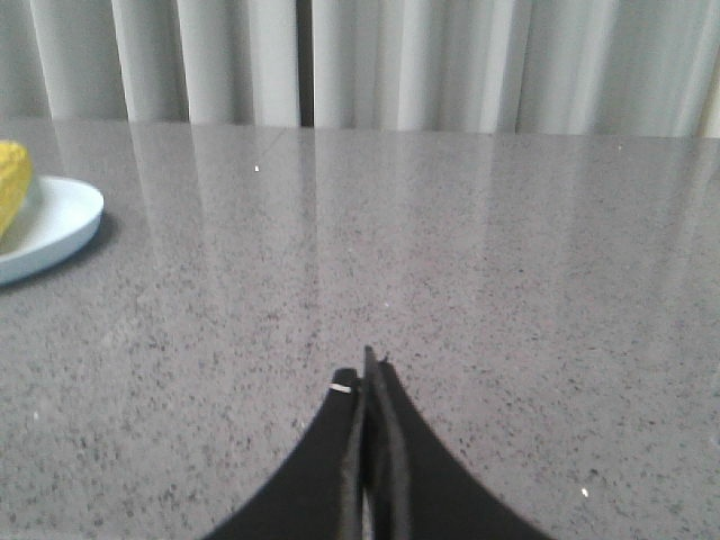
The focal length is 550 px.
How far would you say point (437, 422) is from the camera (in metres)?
0.24

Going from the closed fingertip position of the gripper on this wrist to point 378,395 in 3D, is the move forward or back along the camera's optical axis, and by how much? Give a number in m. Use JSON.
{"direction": "back", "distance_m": 0.019}

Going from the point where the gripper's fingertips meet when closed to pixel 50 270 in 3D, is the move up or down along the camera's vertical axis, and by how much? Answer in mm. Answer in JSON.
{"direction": "up", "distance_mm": 23}

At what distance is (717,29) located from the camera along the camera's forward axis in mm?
678

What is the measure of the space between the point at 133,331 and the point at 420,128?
0.54 m

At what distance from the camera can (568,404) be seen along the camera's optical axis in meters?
0.25

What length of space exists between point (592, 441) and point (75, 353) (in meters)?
0.24

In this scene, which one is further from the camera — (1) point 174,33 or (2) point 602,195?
(1) point 174,33

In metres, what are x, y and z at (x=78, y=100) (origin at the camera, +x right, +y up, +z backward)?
(-0.389, 0.218, -0.781)

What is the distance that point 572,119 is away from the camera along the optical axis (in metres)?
0.74

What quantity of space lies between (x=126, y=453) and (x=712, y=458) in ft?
0.76

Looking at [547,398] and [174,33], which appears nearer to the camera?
[547,398]

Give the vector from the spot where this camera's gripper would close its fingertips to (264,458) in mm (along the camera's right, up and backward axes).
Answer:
(-39, -48, -103)

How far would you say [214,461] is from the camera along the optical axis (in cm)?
21.8

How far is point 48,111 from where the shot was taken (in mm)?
788

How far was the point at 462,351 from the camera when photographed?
0.939 ft

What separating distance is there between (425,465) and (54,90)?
33.41 inches

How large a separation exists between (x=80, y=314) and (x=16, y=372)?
0.176 ft

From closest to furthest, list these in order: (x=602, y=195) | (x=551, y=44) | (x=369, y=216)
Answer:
1. (x=369, y=216)
2. (x=602, y=195)
3. (x=551, y=44)

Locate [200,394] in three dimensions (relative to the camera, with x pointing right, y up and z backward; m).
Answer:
(-0.071, -0.063, -0.253)

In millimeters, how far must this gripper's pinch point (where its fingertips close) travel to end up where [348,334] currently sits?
183

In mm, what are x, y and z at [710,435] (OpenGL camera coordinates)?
(147, -75, -233)

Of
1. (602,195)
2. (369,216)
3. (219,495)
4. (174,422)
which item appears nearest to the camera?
(219,495)

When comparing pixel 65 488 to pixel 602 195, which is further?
pixel 602 195

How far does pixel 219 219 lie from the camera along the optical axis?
17.64 inches

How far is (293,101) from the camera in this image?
2.484 feet

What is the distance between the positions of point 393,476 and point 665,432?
20.8cm
